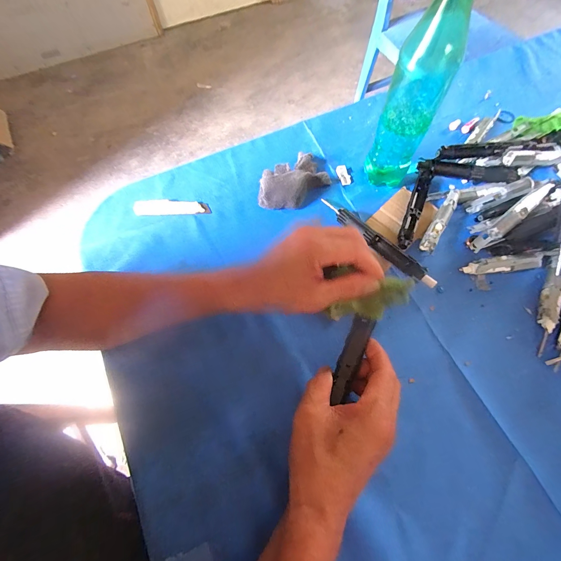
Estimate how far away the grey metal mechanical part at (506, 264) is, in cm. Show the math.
Edges: (460, 268), (542, 260)
True size parallel to the image plane ≈ 10.5 cm
Size in the image = √((542 - 460)² + (268 - 260)²) = 82 px
Focal length ≈ 290 px
Depth = focal length × true size / size in the image = 290 × 10.5 / 82 = 37.1 cm
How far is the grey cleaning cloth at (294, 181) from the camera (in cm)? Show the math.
Edges: (258, 204), (325, 171)
True size parallel to the image plane ≈ 10.9 cm
Size in the image = √((325 - 258)² + (204 - 171)²) = 75 px
Depth = focal length × true size / size in the image = 290 × 10.9 / 75 = 42.1 cm
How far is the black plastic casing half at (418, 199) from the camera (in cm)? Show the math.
Edges: (428, 159), (403, 249)
True size parallel to the image plane ≈ 13.2 cm
Size in the image = √((428 - 403)² + (249 - 159)²) = 93 px
Depth = focal length × true size / size in the image = 290 × 13.2 / 93 = 41.2 cm
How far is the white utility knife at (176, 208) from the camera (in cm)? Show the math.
Edges: (132, 208), (208, 206)
True size parallel to the image plane ≈ 11.1 cm
Size in the image = √((208 - 132)² + (208 - 206)²) = 76 px
Depth = focal length × true size / size in the image = 290 × 11.1 / 76 = 42.4 cm
